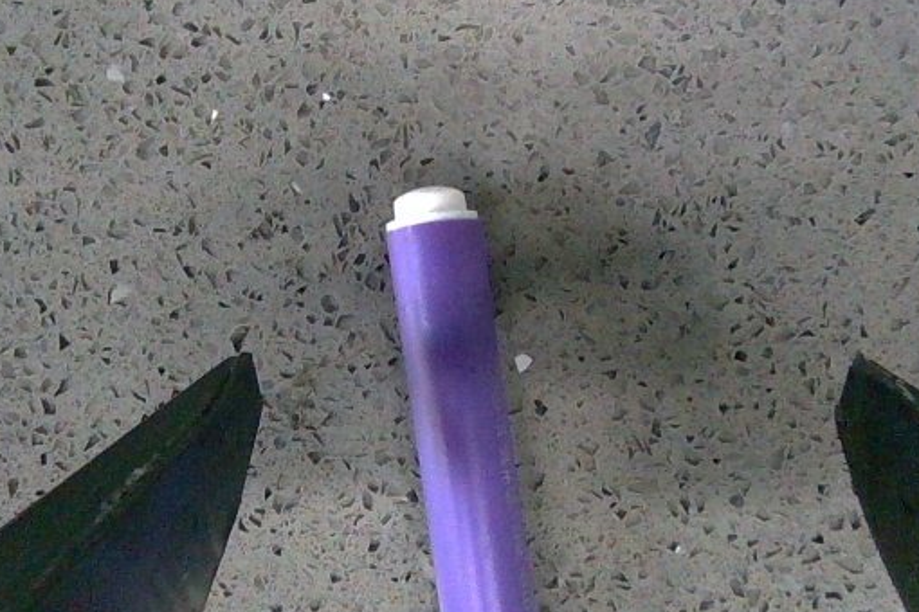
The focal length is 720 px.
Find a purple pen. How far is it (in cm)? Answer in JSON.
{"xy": [458, 461], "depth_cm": 11.5}
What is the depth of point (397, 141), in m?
0.132
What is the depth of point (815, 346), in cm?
12.8
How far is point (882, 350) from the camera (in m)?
0.127
